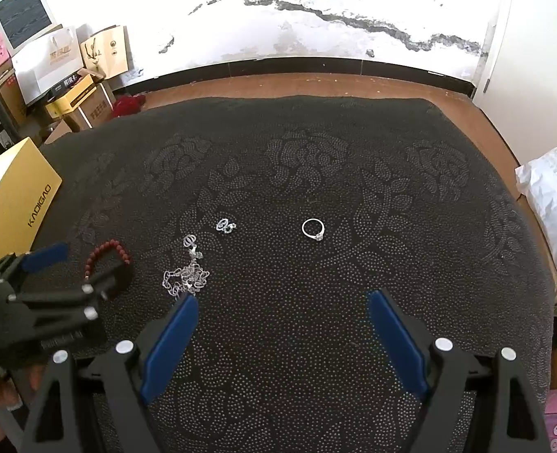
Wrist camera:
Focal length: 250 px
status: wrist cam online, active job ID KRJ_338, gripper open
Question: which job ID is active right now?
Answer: The active job ID is KRJ_338.

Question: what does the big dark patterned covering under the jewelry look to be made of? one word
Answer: fabric

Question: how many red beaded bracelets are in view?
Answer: There is one red beaded bracelet.

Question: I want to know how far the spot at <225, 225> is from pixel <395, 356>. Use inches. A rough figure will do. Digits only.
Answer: 7

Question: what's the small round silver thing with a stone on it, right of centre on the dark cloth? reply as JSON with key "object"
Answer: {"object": "ring"}

